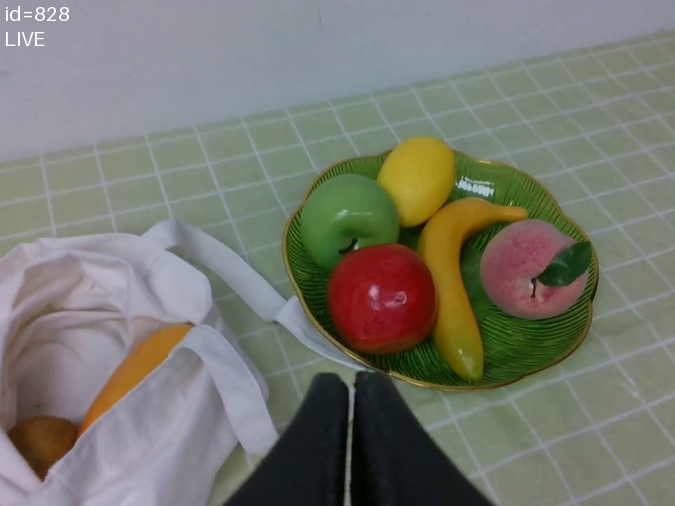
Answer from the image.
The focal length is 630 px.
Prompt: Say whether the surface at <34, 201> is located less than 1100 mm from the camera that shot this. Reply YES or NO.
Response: YES

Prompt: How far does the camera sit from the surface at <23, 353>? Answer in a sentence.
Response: In this image, the depth of the surface at <23, 353> is roughly 433 mm.

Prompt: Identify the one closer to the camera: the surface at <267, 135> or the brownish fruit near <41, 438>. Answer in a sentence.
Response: Depth-wise, of the surface at <267, 135> and the brownish fruit near <41, 438>, the nearer is the brownish fruit near <41, 438>.

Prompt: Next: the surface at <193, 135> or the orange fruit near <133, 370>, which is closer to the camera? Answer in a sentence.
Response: Of the surface at <193, 135> and the orange fruit near <133, 370>, nearest the camera position is the orange fruit near <133, 370>.

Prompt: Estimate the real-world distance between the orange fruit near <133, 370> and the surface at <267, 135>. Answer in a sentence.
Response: A straight line from the orange fruit near <133, 370> to the surface at <267, 135> would be 317 mm long.

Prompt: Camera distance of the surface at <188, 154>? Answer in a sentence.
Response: The depth of the surface at <188, 154> is 606 mm.

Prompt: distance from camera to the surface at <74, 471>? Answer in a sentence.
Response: The surface at <74, 471> appears at a camera distance of 323 mm.

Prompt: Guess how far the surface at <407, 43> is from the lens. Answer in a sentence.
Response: The surface at <407, 43> sits 663 mm from the camera.

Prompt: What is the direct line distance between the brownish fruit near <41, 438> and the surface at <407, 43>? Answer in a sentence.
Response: The distance of the brownish fruit near <41, 438> from the surface at <407, 43> is about 502 mm.

